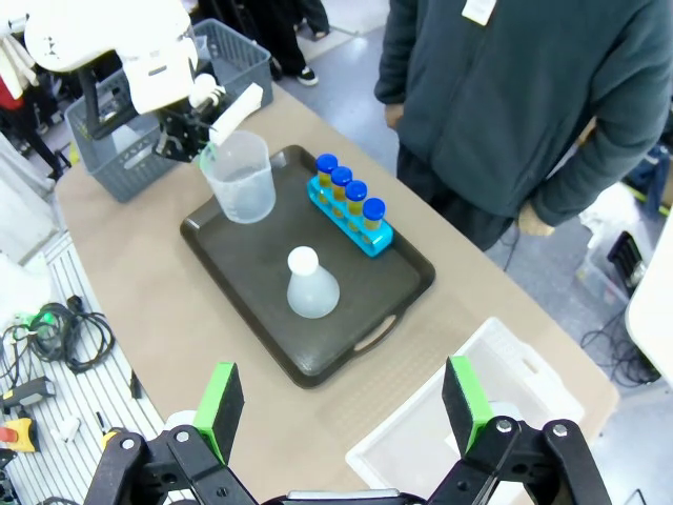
**Is the distance from the camera to pixel (241, 64) smaller than the distance from the camera to pixel (102, 426)?**
no

**Camera distance of pixel (433, 396)?**
around 54.7 centimeters

**need distance pixel (269, 14) to pixel (102, 426)**
around 191.1 centimeters

**In terms of distance from the camera, does pixel (269, 14) exceed pixel (442, 59)?**
yes

